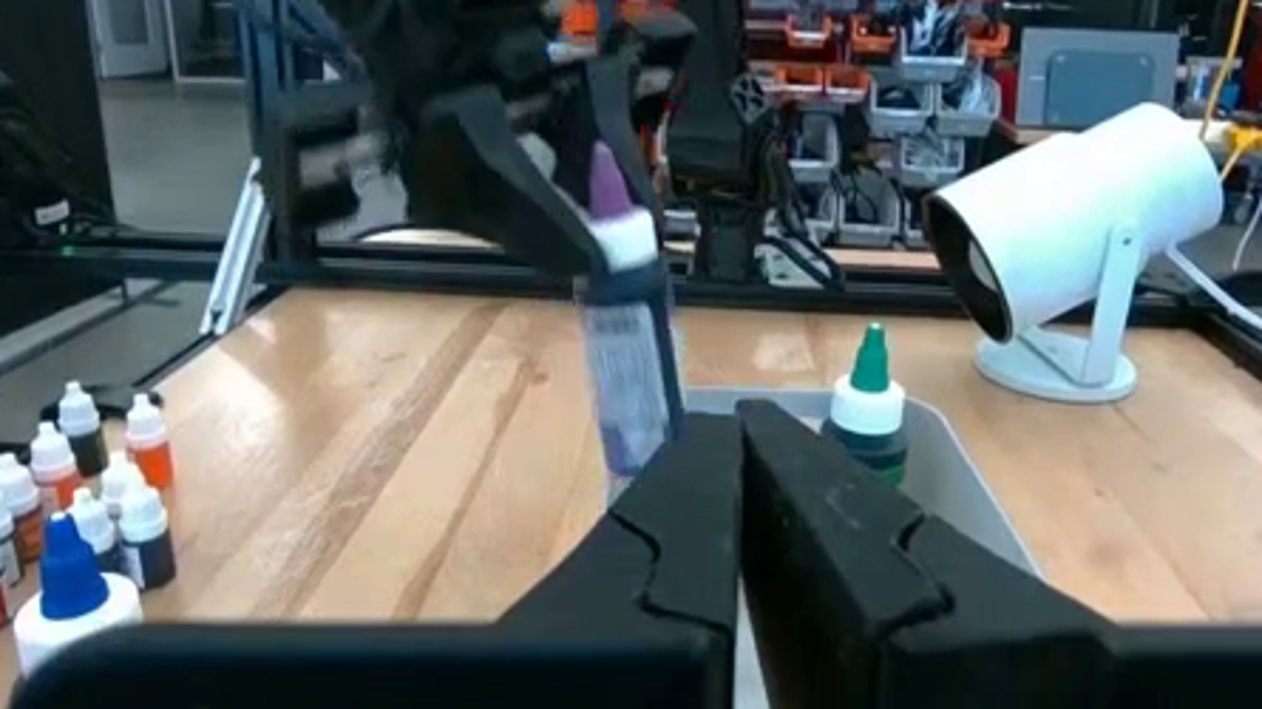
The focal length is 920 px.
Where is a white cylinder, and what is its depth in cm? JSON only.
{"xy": [1022, 216], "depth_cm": 55.5}
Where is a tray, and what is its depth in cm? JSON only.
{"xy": [945, 486], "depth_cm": 35.0}
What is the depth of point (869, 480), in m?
0.082
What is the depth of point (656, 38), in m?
0.372
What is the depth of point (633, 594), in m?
0.062
